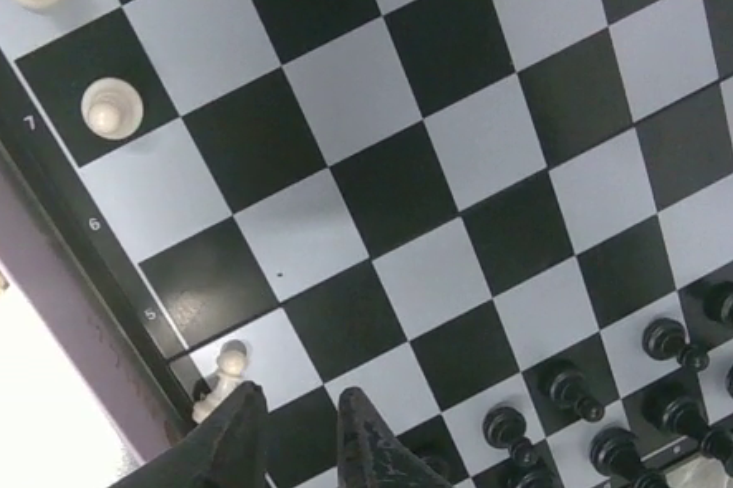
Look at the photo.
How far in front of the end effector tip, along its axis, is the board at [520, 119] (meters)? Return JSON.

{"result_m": 0.103}

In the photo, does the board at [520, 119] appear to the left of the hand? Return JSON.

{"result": false}

